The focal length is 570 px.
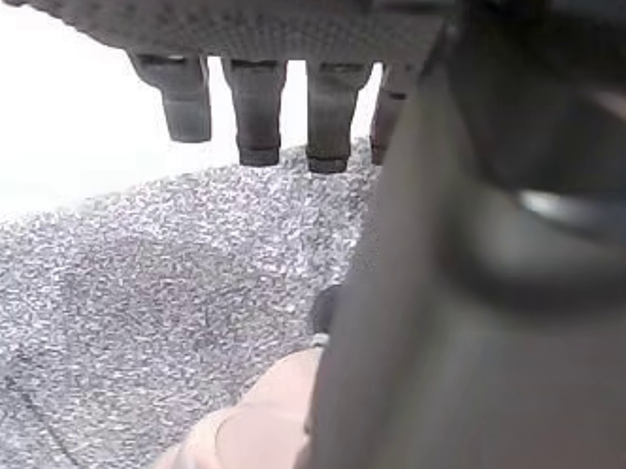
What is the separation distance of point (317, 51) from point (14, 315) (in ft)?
1.660

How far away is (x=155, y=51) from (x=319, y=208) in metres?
0.421

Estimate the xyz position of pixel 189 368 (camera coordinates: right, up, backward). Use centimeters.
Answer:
(-11.1, -11.9, -50.8)

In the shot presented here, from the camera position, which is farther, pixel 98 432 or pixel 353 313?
pixel 98 432

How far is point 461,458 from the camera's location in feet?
0.214

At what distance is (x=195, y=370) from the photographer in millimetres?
508

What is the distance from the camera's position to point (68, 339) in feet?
1.656

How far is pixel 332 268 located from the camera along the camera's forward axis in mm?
511

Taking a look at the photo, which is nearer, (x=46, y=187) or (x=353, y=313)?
(x=353, y=313)

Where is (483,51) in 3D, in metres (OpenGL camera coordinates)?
(0.017, 0.018, -0.057)

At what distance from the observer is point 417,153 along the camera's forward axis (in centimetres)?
6.2

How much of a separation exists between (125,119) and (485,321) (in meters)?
0.499

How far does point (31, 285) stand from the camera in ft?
1.653

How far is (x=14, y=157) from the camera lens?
50.4 cm

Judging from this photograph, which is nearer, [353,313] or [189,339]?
[353,313]

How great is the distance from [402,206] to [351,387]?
0.023m

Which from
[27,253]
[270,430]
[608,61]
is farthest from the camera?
[27,253]

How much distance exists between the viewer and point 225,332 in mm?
509

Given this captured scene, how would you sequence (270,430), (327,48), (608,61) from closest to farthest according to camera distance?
1. (608,61)
2. (327,48)
3. (270,430)

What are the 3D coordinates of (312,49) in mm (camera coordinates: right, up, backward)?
(0, 29, -87)

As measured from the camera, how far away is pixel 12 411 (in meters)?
0.503

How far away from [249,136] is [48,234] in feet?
1.245

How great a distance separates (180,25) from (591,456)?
72 mm
